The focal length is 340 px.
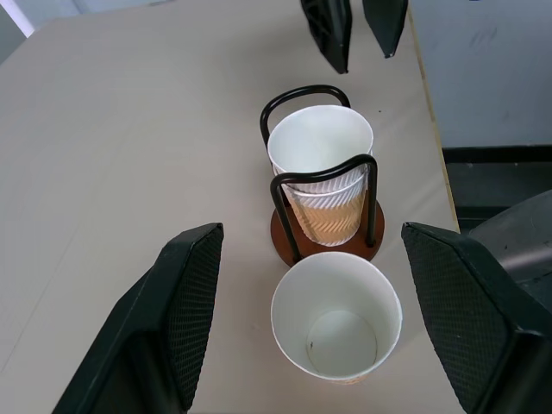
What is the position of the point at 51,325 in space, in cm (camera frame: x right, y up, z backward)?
(-21.3, -11.2, -31.8)

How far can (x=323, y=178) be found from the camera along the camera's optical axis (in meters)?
0.203

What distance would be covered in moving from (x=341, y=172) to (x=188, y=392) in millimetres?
155

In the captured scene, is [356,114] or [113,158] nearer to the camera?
[356,114]

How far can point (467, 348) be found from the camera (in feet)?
0.228

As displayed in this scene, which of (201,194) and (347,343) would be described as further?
(201,194)

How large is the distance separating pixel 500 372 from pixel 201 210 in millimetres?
322

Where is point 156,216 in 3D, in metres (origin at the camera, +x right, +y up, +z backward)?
(-0.129, -0.009, -0.366)

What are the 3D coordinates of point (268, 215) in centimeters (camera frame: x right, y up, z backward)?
(-0.7, -0.7, -33.7)

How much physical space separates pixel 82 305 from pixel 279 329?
22.5cm

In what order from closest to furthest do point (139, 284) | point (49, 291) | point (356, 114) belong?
point (139, 284)
point (356, 114)
point (49, 291)

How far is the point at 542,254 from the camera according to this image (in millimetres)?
416

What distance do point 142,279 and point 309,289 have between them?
17.4 cm

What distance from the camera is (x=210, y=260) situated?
8.9 cm

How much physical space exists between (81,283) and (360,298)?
0.895 ft

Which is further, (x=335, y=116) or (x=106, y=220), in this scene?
(x=106, y=220)

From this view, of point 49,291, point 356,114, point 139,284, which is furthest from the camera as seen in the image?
point 49,291

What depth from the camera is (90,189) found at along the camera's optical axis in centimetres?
41.2

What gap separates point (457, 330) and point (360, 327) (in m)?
0.191

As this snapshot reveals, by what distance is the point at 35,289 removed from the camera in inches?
13.62

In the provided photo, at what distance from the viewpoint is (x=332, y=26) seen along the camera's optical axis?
17.7cm

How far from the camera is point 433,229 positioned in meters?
0.091

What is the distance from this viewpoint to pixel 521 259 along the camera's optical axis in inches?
17.23
